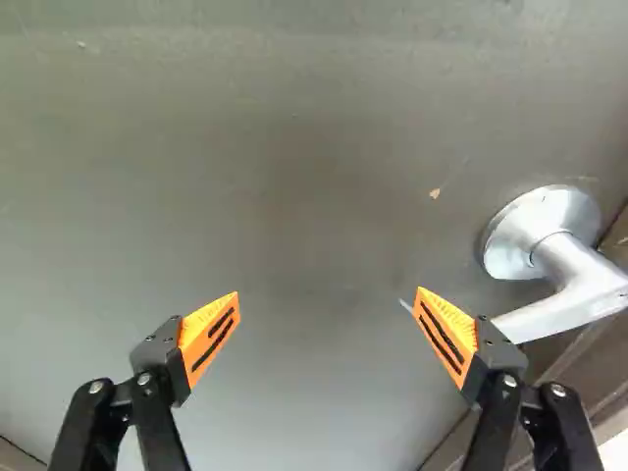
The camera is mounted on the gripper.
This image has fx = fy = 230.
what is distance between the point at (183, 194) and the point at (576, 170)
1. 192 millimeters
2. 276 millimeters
2

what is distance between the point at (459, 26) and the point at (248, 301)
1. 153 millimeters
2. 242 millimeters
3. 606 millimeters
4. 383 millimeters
2

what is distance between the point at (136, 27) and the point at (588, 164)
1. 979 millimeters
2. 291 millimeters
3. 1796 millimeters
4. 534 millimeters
2

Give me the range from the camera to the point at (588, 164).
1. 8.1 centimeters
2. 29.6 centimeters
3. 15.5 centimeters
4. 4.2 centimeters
3

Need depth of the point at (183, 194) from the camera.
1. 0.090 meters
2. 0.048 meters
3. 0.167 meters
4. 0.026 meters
3

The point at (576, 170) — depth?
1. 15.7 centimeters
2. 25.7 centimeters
1

